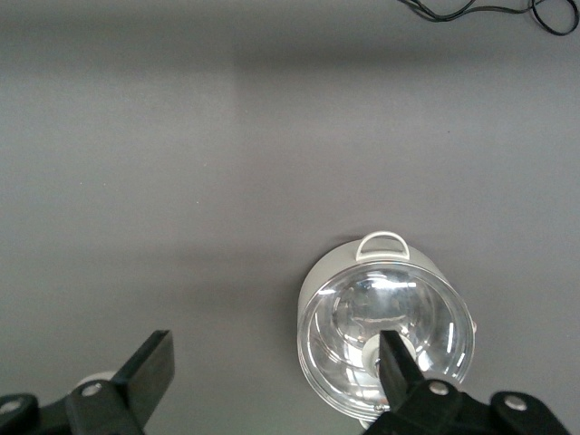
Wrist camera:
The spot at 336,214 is 0 mm above the tabletop.
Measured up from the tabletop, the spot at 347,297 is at 29 mm.
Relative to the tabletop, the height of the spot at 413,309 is 45 mm.
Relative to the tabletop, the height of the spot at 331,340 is 45 mm.
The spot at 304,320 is 128 mm above the tabletop.
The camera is 579 mm above the tabletop.
